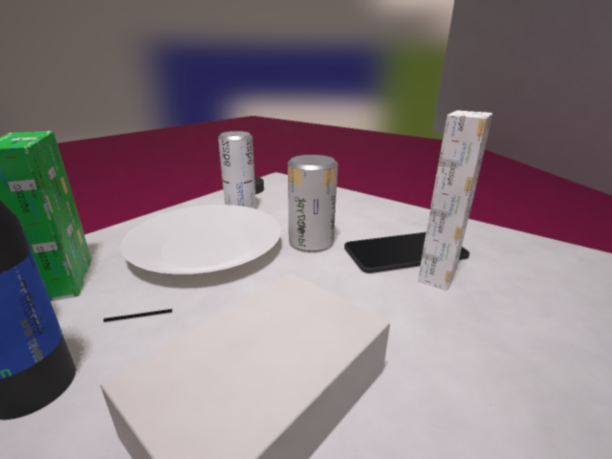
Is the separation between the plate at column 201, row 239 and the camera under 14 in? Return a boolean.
false
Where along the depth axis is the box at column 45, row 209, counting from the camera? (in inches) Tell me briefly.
13.3 in.
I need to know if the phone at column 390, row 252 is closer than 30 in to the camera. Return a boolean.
true
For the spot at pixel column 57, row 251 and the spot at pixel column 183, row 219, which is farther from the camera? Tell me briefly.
The spot at pixel column 183, row 219 is farther.
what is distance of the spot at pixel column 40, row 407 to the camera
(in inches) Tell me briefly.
The spot at pixel column 40, row 407 sits about 10.2 in away.
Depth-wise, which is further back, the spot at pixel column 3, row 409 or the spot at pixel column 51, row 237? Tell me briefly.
The farther one is the spot at pixel column 51, row 237.
